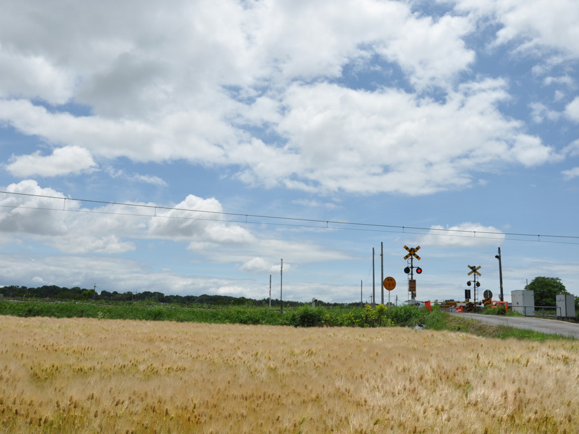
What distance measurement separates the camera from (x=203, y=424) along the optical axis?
16.5 feet

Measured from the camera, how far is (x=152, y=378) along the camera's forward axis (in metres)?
7.45

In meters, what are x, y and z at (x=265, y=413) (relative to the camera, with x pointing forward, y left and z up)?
(5.42, 0.28, -2.33)

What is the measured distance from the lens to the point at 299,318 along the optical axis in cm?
2949

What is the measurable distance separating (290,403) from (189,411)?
128cm

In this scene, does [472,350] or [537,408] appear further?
[472,350]

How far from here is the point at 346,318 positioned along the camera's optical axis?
29.3m

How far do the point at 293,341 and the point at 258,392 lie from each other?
7.80 m

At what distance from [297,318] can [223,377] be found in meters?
22.5

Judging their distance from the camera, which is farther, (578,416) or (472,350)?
(472,350)

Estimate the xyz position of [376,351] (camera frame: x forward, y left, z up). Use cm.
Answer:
(1131, -216, -332)

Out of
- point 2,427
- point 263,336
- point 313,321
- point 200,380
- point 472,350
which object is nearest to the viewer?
point 2,427

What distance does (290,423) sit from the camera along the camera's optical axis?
5.05 m

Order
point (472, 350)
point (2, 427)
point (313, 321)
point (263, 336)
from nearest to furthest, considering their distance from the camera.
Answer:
point (2, 427) → point (472, 350) → point (263, 336) → point (313, 321)

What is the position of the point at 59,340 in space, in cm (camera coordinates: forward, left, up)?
(1147, 569, -307)

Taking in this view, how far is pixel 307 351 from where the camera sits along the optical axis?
1129cm

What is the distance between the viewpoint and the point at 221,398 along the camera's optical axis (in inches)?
235

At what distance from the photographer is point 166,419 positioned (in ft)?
16.8

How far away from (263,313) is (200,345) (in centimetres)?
2421

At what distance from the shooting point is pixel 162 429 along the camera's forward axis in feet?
16.1

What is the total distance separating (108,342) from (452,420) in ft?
31.0

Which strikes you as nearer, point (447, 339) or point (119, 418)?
point (119, 418)

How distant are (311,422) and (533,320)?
3030cm
